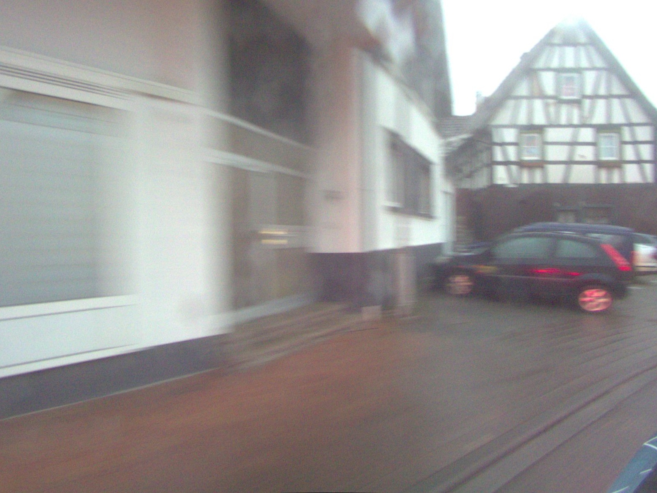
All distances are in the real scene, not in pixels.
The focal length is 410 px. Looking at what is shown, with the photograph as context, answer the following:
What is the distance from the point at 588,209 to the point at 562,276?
39.2 ft

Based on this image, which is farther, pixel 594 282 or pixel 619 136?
pixel 619 136

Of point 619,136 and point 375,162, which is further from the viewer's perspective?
point 619,136

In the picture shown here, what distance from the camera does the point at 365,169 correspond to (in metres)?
6.65

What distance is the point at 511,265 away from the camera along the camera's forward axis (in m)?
8.31

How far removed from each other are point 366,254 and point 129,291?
3662 mm

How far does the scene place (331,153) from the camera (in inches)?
260

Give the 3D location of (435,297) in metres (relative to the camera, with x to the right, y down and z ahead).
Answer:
(2.20, 1.01, 8.38)

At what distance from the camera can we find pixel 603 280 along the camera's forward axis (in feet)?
25.5

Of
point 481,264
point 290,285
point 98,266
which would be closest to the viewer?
point 98,266

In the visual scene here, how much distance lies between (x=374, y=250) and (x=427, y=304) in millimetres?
1614

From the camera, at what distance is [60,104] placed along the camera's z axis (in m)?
3.46

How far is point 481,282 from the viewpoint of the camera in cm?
858

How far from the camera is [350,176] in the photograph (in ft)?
21.2

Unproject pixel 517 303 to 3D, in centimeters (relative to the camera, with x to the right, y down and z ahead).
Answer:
(377, 109, 814)

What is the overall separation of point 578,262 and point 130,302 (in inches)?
306

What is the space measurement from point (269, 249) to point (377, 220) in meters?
2.29

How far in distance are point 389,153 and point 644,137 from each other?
15079mm

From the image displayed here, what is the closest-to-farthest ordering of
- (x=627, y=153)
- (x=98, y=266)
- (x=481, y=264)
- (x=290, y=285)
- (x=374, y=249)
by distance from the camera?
(x=98, y=266) → (x=290, y=285) → (x=374, y=249) → (x=481, y=264) → (x=627, y=153)

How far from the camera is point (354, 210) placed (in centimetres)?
650

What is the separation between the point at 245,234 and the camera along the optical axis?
512 centimetres

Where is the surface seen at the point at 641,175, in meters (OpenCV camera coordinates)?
(13.15, -2.88, 17.03)

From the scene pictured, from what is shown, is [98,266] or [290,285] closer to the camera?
[98,266]
